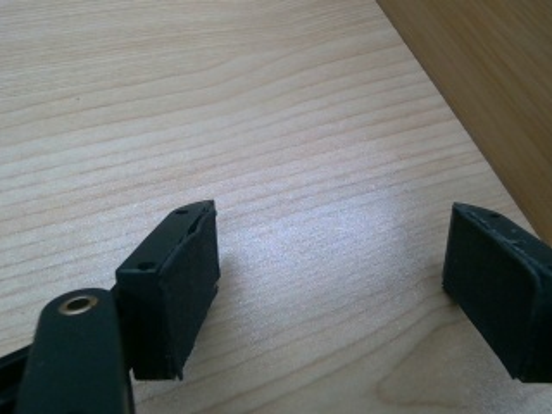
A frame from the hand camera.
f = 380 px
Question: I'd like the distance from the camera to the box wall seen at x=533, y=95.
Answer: Approximately 9.8 cm

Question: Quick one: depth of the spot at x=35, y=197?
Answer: Approximately 12.2 cm

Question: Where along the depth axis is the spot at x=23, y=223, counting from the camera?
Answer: Approximately 11.8 cm

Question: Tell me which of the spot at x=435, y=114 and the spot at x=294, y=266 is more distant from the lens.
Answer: The spot at x=435, y=114

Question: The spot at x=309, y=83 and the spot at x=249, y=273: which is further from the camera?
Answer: The spot at x=309, y=83

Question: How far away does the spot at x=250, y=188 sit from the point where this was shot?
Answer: Approximately 12.1 cm

